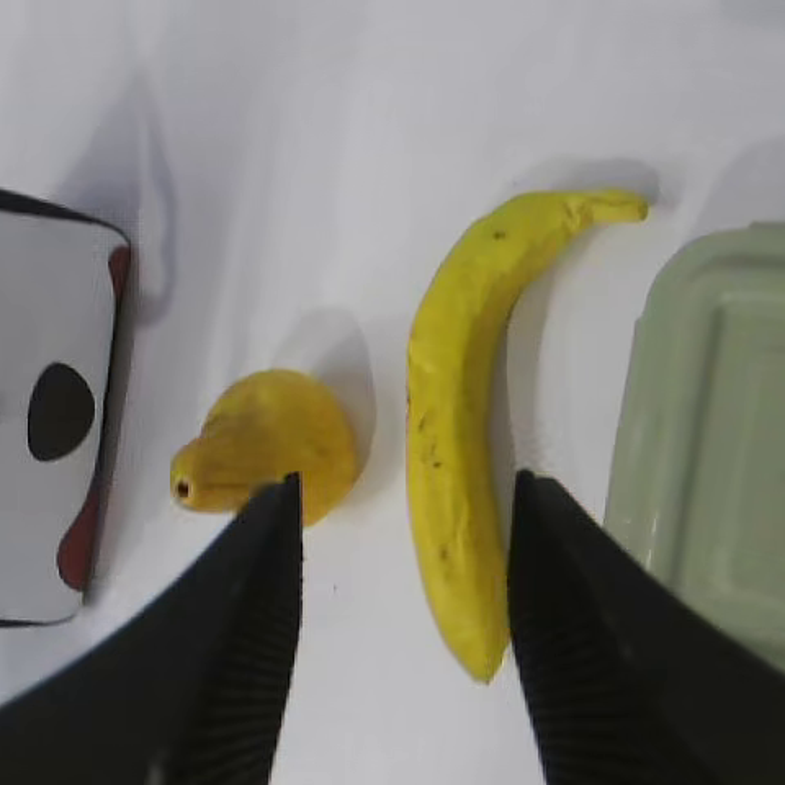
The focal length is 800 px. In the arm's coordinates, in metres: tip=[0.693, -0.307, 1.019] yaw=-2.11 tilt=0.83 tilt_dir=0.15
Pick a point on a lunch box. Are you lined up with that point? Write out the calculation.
Lunch box: pixel (774, 533)
Going straight down, the gripper lands at: (670, 517)
Offset right in the picture ~ 0.029 m
Offset up in the picture ~ -0.005 m
Picture right, in the arm's axes = (cos(yaw), sin(yaw)) = (cos(-2.11), sin(-2.11)) = (-0.513, -0.858)
Picture up, in the arm's axes = (-sin(yaw), cos(yaw)) = (0.858, -0.513)
Move = offset right * picture right + offset up * picture up = 0.029 * (-0.513, -0.858) + (-0.005) * (0.858, -0.513) = (-0.019, -0.022) m
Target = tip + move = (0.693, -0.307) + (-0.019, -0.022) = (0.674, -0.329) m
Length of the move = sqrt((-0.019)**2 + (-0.022)**2) = 0.029 m
Lined up (within 0.02 m)? 0.029 >= 0.02, so no
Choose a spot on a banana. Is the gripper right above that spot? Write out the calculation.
Banana: pixel (468, 434)
Going straight down, the gripper lands at: (670, 517)
Offset right in the picture ~ -0.087 m
Offset up in the picture ~ 0.032 m
Picture right, in the arm's axes = (cos(yaw), sin(yaw)) = (cos(-2.11), sin(-2.11)) = (-0.513, -0.858)
Picture up, in the arm's axes = (-sin(yaw), cos(yaw)) = (0.858, -0.513)
Move = offset right * picture right + offset up * picture up = -0.087 * (-0.513, -0.858) + 0.032 * (0.858, -0.513) = (0.072, 0.058) m
Target = tip + move = (0.693, -0.307) + (0.072, 0.058) = (0.765, -0.249) m
Length of the move = sqrt(0.072**2 + 0.058**2) = 0.092 m
Lined up (within 0.02 m)? 0.092 >= 0.02, so no
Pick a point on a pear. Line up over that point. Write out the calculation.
Pear: pixel (269, 447)
Going straight down, the gripper lands at: (670, 517)
Offset right in the picture ~ -0.170 m
Offset up in the picture ~ 0.029 m
Picture right, in the arm's axes = (cos(yaw), sin(yaw)) = (cos(-2.11), sin(-2.11)) = (-0.513, -0.858)
Picture up, in the arm's axes = (-sin(yaw), cos(yaw)) = (0.858, -0.513)
Move = offset right * picture right + offset up * picture up = -0.170 * (-0.513, -0.858) + 0.029 * (0.858, -0.513) = (0.112, 0.131) m
Target = tip + move = (0.693, -0.307) + (0.112, 0.131) = (0.805, -0.176) m
Length of the move = sqrt(0.112**2 + 0.131**2) = 0.172 m
Lined up before moving (within 0.02 m)? 0.172 >= 0.02, so no
